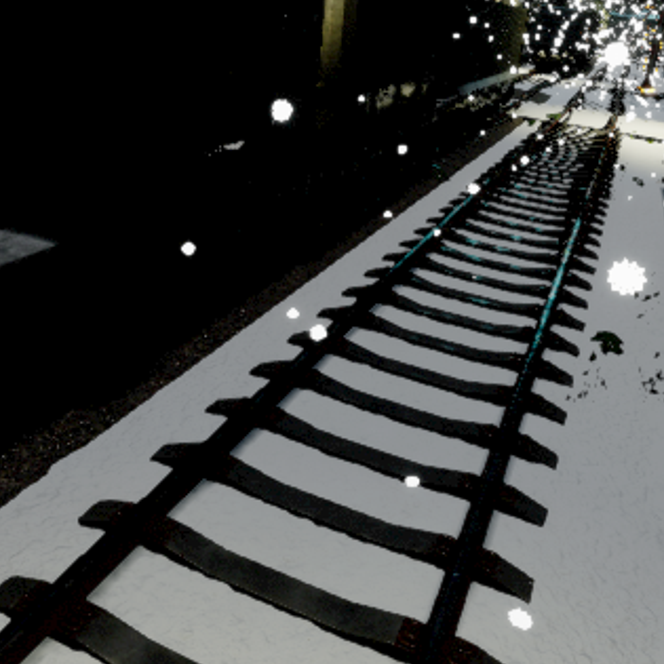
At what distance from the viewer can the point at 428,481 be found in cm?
566

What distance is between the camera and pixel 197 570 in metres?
4.77

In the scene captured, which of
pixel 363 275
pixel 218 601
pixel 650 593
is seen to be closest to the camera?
pixel 218 601

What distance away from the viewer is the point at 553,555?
5.14m

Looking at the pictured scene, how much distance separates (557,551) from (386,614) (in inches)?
58.5

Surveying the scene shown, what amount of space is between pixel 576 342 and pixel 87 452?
5.57 m

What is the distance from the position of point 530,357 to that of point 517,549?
2.52 m

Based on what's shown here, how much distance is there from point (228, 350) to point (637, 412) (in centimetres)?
441

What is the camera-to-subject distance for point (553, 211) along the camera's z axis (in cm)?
1326

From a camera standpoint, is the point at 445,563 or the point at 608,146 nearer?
the point at 445,563

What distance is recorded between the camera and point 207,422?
6.22 meters

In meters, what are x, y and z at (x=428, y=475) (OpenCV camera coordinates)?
(0.82, 1.13, 5.73)

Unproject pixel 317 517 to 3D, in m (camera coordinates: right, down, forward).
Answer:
(-0.08, 1.31, 5.25)

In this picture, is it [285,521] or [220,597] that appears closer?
[220,597]

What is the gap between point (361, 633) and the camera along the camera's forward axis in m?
4.39

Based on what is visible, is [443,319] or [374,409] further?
[443,319]

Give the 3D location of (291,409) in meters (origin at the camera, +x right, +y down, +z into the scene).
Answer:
(-0.34, 0.67, 6.46)

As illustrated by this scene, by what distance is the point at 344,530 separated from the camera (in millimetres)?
5166

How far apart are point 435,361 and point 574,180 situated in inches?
431

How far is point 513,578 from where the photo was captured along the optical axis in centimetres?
484

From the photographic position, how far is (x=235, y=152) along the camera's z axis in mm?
7580

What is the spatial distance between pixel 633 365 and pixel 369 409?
141 inches

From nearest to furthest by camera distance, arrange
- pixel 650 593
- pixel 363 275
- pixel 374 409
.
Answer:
pixel 650 593 < pixel 374 409 < pixel 363 275
